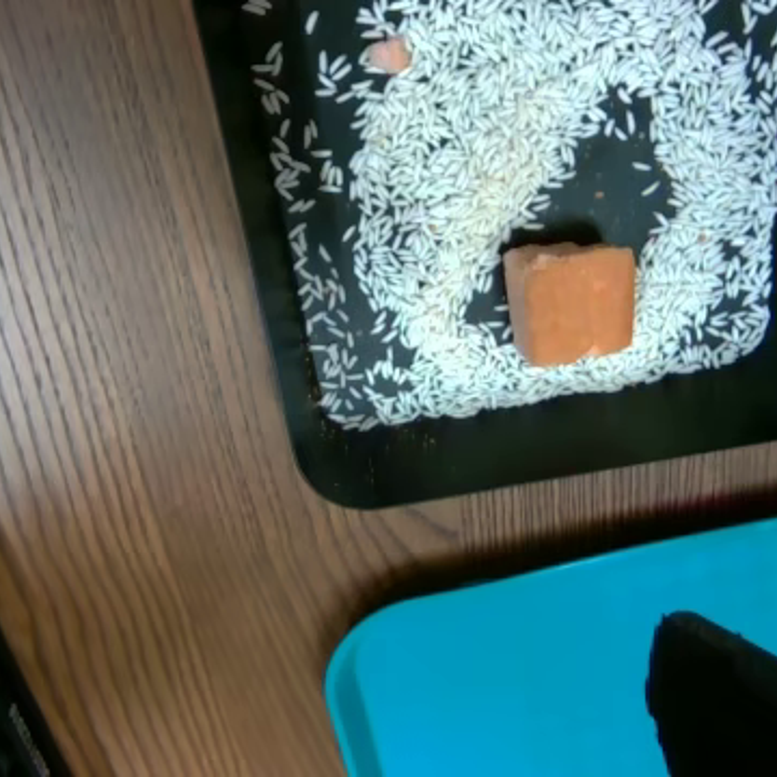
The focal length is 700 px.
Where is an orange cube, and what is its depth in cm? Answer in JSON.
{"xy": [575, 305], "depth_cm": 22.5}
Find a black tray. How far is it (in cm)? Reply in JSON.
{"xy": [339, 462], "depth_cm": 26.5}
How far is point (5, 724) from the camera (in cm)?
29.4
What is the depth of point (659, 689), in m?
0.094
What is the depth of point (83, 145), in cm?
22.3
